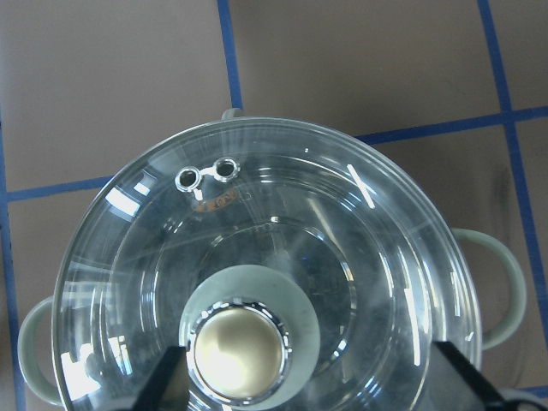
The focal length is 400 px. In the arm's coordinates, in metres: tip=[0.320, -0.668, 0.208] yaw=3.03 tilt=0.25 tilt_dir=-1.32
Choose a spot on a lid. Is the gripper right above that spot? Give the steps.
Lid: pixel (295, 287)
Spot straight below the gripper: (307, 337)
Offset right in the image ≈ -0.006 m
Offset up in the image ≈ 0.024 m
Image right, in the arm's axes = (cos(yaw), sin(yaw)) = (cos(3.03), sin(3.03)) = (-0.994, 0.111)
Image up, in the arm's axes = (-sin(yaw), cos(yaw)) = (-0.111, -0.994)
Move = offset right · image right + offset up · image up = -0.006 · (-0.994, 0.111) + 0.024 · (-0.111, -0.994) = (0.003, -0.025) m
Target = tip + move = (0.320, -0.668) + (0.003, -0.025) = (0.323, -0.693) m
Length of the move = √(0.003² + (-0.025)²) = 0.025 m
Lined up (within 0.02 m)? 0.025 ≥ 0.02, so no
